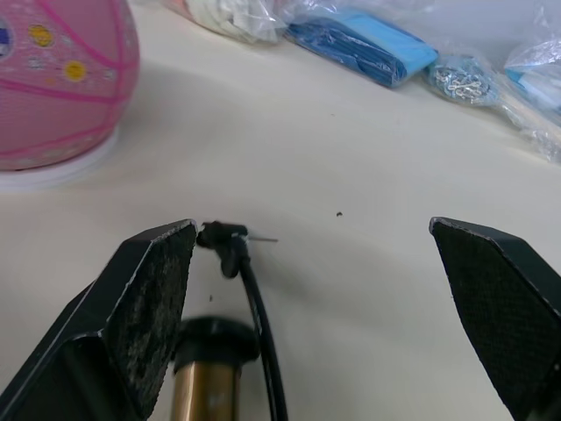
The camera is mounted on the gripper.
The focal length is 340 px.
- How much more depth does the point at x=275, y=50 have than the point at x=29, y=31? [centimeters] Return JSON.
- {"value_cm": 31.9}
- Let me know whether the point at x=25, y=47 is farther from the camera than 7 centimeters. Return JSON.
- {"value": true}
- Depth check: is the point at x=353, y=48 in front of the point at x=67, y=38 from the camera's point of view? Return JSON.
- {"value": false}
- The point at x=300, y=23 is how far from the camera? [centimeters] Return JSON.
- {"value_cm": 48.2}
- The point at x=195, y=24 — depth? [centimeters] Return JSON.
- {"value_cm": 50.4}
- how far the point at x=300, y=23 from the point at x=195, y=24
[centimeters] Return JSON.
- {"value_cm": 15.4}
